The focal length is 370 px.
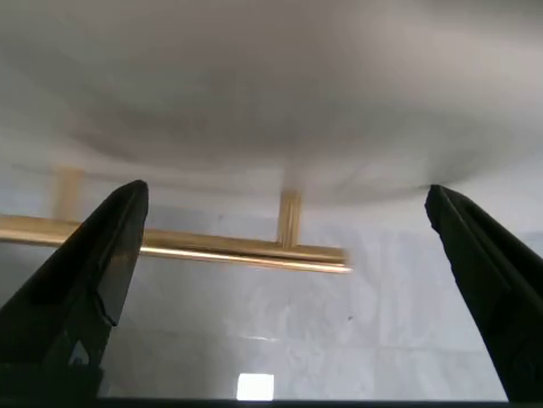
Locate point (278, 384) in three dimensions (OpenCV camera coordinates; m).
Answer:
(0.010, 0.260, 0.532)

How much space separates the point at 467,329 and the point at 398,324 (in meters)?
0.11

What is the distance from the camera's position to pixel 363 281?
55.6cm

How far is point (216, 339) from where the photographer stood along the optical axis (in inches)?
20.99

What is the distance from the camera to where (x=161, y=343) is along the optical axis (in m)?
0.53

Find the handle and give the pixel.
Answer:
[164,244]

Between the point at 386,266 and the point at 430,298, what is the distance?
0.274ft

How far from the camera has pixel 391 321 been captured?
0.55 meters

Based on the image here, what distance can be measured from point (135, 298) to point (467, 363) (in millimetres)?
502

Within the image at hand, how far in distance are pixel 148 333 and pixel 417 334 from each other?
15.62 inches

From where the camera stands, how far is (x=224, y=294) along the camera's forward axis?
0.53 m

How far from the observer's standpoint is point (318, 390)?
0.54 metres

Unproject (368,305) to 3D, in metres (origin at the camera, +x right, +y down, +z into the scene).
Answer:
(0.143, 0.150, 0.552)

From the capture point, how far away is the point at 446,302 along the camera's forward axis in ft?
1.86

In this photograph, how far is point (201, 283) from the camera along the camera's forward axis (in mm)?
529
